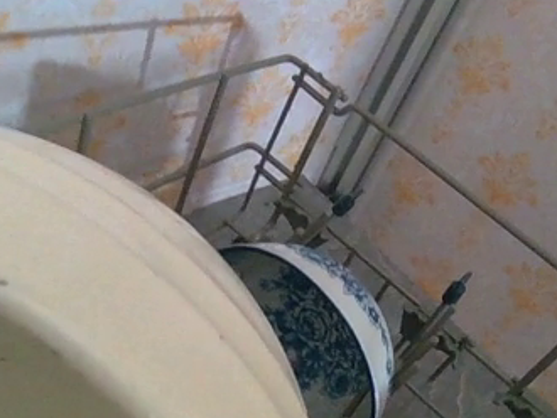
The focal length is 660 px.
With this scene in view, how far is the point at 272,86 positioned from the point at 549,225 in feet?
0.793

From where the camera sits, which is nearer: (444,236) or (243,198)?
(243,198)

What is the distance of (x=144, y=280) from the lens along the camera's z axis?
65 millimetres

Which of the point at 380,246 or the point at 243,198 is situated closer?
the point at 243,198

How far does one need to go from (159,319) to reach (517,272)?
20.65 inches

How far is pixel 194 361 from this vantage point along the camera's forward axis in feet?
0.208

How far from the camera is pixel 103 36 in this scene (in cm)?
35.3

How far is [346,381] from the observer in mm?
337

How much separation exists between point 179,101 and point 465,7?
241mm

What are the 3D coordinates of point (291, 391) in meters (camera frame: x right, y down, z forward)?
(0.002, 0.022, 0.079)

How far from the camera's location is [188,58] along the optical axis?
40.7 cm

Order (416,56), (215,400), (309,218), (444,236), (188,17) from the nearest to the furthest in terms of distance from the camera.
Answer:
(215,400) < (188,17) < (309,218) < (416,56) < (444,236)

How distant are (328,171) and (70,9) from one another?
0.334m

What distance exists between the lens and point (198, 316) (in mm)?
68

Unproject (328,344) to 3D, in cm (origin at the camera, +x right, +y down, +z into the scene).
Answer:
(2.6, 7.2, 34.6)

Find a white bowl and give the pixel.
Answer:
(14, 336)

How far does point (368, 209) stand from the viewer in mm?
635

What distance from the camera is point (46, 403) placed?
0.111m
